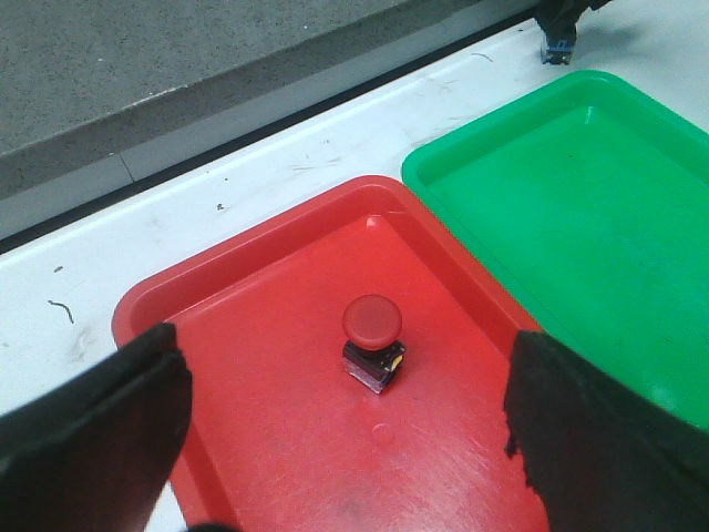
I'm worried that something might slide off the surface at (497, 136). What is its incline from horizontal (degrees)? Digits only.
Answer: 72
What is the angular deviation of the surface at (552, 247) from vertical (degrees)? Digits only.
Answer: 89
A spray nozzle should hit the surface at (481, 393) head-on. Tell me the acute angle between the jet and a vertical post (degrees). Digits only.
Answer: 1
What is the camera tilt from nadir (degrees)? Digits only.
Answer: 35
